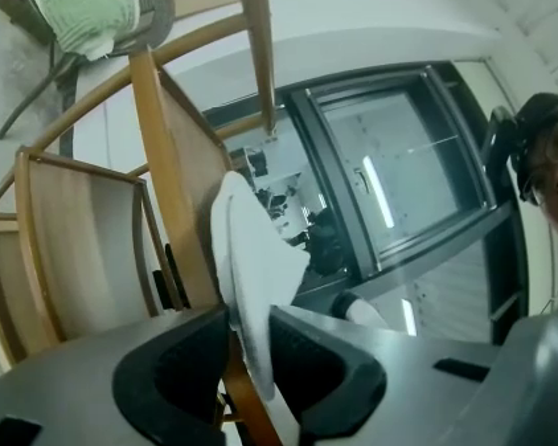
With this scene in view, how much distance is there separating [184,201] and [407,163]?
1162 millimetres

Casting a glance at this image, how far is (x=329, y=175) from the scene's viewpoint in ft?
2.648

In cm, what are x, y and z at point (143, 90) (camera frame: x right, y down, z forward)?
(-10.6, -10.8, 11.8)

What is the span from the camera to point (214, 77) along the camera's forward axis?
58.9 centimetres

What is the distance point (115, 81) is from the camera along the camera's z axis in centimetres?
13.7

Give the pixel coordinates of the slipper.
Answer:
(246, 260)

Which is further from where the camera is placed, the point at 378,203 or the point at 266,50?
the point at 378,203

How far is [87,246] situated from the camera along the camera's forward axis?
224 millimetres

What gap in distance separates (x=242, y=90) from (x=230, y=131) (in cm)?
49.6

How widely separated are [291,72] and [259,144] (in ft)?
1.321

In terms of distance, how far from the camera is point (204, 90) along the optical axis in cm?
63.2

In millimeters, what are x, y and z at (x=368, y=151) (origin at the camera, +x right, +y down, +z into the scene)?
(456, -350, 956)

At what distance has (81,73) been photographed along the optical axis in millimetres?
490

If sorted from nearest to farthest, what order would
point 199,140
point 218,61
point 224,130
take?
point 199,140
point 224,130
point 218,61

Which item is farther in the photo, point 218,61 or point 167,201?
point 218,61

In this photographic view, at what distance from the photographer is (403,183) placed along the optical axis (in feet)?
3.129

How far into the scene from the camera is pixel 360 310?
183 millimetres

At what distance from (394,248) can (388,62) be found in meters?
0.887
